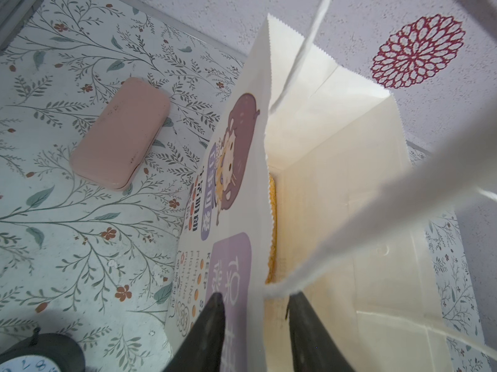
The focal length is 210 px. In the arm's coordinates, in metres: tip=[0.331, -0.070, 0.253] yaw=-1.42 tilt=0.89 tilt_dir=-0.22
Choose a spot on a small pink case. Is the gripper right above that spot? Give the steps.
Small pink case: pixel (108, 155)
Spot straight below the gripper: (189, 277)
Error right in the picture ≈ -0.123 m
Error up in the picture ≈ 0.148 m
Picture right, in the arm's axes = (cos(yaw), sin(yaw)) = (cos(-1.42), sin(-1.42)) = (0.150, -0.989)
Picture up, in the arm's axes = (-sin(yaw), cos(yaw)) = (0.989, 0.150)
Move = error right × picture right + error up × picture up = -0.123 × (0.150, -0.989) + 0.148 × (0.989, 0.150) = (0.128, 0.144) m
New position = tip + move = (0.331, -0.070) + (0.128, 0.144) = (0.459, 0.074) m
Distance to move = √(0.128² + 0.144²) = 0.193 m
Lined up (within 0.02 m)? 0.193 ≥ 0.02, so no
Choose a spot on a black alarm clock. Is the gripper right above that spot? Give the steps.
Black alarm clock: pixel (48, 352)
Spot straight below the gripper: (189, 277)
Error right in the picture ≈ -0.132 m
Error up in the picture ≈ -0.060 m
Picture right, in the arm's axes = (cos(yaw), sin(yaw)) = (cos(-1.42), sin(-1.42)) = (0.150, -0.989)
Picture up, in the arm's axes = (-sin(yaw), cos(yaw)) = (0.989, 0.150)
Move = error right × picture right + error up × picture up = -0.132 × (0.150, -0.989) + (-0.060) × (0.989, 0.150) = (-0.079, 0.122) m
New position = tip + move = (0.331, -0.070) + (-0.079, 0.122) = (0.252, 0.052) m
Distance to move = √((-0.079)² + 0.122²) = 0.145 m
Lined up (within 0.02 m)? 0.145 ≥ 0.02, so no
